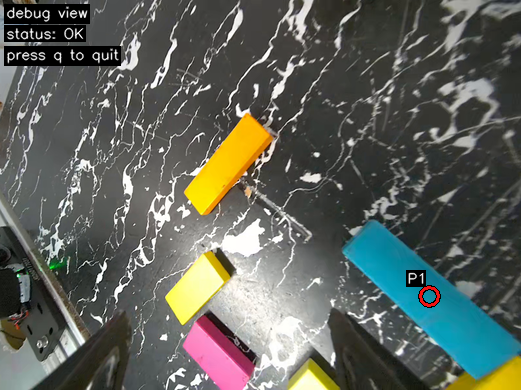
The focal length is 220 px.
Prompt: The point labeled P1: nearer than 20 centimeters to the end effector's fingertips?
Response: yes

